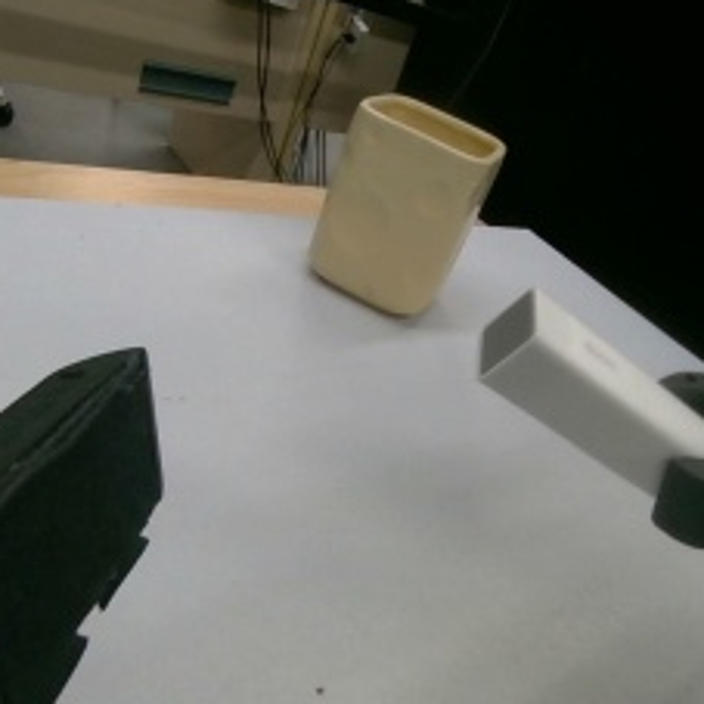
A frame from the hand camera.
Could you tell me the width of the cup @ <420, 156>?
A: 40 millimeters
B: 84 millimeters
B
What's the camera depth reading for the cup @ <420, 156>?
A: 703 millimeters
B: 363 millimeters
B
Estimate the physical length of the cup @ <420, 156> from the picture.
A: 271 millimeters
B: 187 millimeters
C: 393 millimeters
D: 129 millimeters
D
